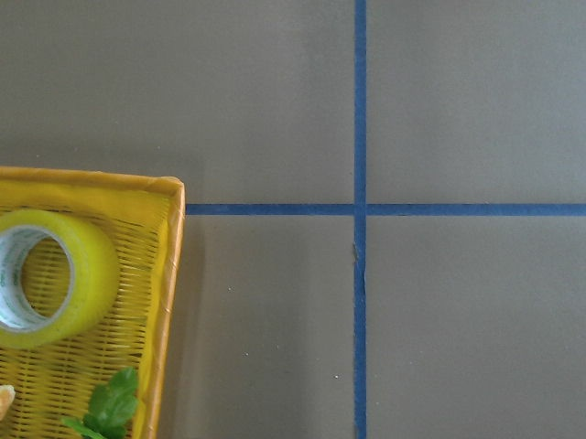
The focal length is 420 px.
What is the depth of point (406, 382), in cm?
35.1
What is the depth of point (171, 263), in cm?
31.4
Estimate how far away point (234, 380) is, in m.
0.36
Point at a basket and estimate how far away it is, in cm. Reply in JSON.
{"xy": [139, 210], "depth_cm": 35.2}
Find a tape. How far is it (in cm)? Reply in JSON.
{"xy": [90, 251], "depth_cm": 33.7}
